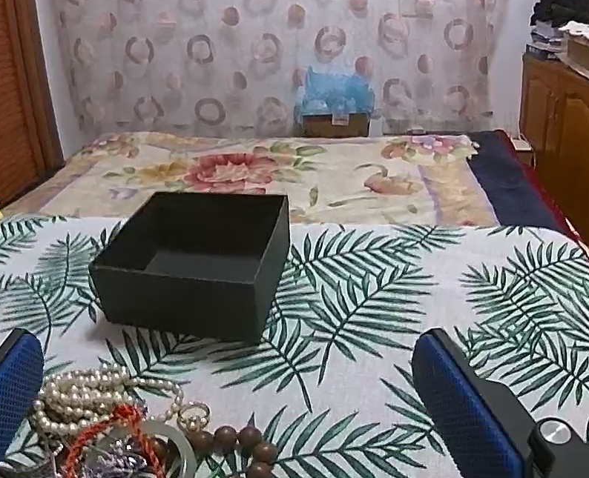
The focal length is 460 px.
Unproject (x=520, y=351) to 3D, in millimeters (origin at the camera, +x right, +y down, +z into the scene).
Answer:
(166, 83, 297)

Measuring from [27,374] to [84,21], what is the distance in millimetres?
2394

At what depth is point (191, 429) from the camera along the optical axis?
25.1 cm

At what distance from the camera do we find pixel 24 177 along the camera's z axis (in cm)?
126.6

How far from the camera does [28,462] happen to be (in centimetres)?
22.2

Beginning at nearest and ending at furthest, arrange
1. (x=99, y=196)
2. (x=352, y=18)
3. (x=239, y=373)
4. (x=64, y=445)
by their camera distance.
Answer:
(x=64, y=445) < (x=239, y=373) < (x=99, y=196) < (x=352, y=18)

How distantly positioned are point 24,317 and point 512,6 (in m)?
2.35

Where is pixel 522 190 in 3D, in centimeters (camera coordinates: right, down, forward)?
(63.1, -12.2, 114.0)

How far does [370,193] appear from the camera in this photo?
1.19 m

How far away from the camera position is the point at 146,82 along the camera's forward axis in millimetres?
2125

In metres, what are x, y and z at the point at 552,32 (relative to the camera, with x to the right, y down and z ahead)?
(1.240, -0.915, 1.723)

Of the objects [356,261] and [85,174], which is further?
[85,174]

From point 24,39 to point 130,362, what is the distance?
133.9 cm

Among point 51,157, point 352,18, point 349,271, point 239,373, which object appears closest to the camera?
point 239,373

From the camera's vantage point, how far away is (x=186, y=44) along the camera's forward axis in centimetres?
203.0

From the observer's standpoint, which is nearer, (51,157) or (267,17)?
(51,157)

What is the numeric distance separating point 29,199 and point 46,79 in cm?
126.8

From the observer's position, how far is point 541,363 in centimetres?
28.4

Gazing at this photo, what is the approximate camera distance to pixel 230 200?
0.40 metres

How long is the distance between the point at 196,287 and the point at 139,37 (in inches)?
83.10

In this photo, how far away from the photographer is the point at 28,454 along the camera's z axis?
22.7 centimetres

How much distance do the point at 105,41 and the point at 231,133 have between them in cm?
81.3

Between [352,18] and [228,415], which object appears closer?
[228,415]
